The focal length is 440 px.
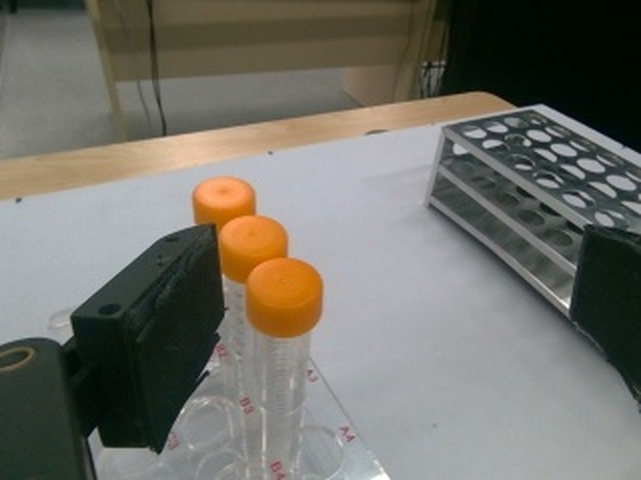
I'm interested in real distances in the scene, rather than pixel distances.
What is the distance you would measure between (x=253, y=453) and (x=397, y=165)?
0.32 m

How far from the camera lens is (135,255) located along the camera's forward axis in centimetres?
29.8

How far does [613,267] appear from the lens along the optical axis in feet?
0.27

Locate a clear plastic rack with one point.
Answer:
(329, 451)

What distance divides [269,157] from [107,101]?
1990 mm

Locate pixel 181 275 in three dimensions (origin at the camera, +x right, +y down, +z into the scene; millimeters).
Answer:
(-25, 6, 80)

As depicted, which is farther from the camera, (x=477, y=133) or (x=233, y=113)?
(x=233, y=113)

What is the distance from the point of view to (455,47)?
134.8 cm

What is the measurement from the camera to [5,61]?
2.35 meters

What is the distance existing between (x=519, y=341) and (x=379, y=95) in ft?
5.89

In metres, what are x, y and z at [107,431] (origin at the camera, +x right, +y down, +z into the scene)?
(-0.033, 0.030, 0.070)

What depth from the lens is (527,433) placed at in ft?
0.70

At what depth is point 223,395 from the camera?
0.15 metres

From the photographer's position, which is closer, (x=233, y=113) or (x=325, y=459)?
(x=325, y=459)

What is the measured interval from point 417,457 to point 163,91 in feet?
7.30

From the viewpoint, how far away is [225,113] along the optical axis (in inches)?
77.91

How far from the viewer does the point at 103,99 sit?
2.08 m

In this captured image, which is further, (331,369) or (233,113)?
(233,113)
